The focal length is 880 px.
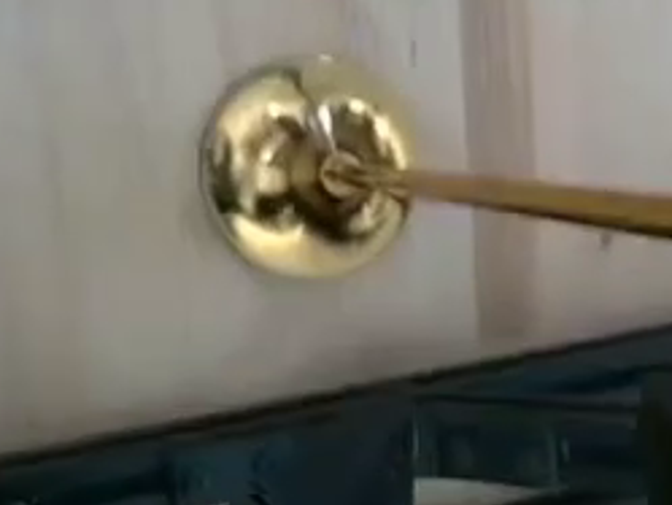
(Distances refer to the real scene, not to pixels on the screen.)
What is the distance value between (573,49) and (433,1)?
5.4 centimetres

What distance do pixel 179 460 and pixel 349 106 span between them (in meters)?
0.114

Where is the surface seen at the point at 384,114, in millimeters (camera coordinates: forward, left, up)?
(273, -16, 43)

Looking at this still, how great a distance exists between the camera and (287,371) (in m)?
0.274

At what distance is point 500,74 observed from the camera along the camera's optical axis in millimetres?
284

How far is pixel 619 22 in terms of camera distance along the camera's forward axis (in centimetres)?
29.5

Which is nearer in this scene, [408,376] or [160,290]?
[160,290]

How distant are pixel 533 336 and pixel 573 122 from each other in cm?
7.5

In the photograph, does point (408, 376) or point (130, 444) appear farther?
point (408, 376)

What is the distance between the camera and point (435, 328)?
28.9cm

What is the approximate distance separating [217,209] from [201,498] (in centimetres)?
8.2

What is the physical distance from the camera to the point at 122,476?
24.2cm

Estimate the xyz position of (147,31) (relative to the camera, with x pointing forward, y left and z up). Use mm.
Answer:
(248, 51, 61)

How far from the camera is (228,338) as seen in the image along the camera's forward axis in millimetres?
267

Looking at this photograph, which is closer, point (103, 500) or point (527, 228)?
point (103, 500)

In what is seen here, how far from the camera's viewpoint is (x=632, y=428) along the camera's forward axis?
231 mm

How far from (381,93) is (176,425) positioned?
11.7 cm

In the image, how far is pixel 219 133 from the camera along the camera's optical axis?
258 mm

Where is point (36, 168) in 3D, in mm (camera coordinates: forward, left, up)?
(245, 79, 22)

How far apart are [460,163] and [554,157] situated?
0.119 ft

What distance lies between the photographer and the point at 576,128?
29.5 centimetres
